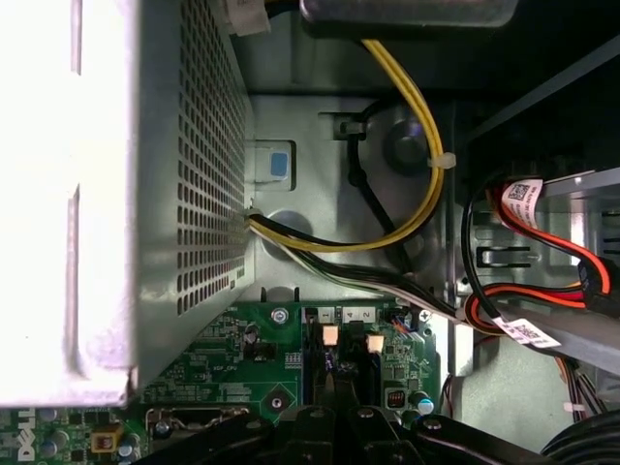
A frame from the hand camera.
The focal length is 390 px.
The spot at pixel [44, 82] vs the spot at pixel [575, 50]: is the first one farther from the camera?

no

Guess how far the spot at pixel [555, 371] is from the lens.

The depth at the spot at pixel [555, 371] is 211 mm.

What depth does the camera see the spot at pixel [367, 191] at?

The distance from the camera to the spot at pixel [367, 191] is 201 mm.

Camera-to-spot at pixel [130, 239] range?

The photo places the spot at pixel [130, 239] at a depth of 49 mm.

The spot at pixel [555, 371] to the spot at pixel [130, 239], how far?

The spot at pixel [555, 371] and the spot at pixel [130, 239] are 240 mm apart.

Quick one: depth of the spot at pixel [573, 177]?

Looking through the camera, the spot at pixel [573, 177] is about 124 mm away.

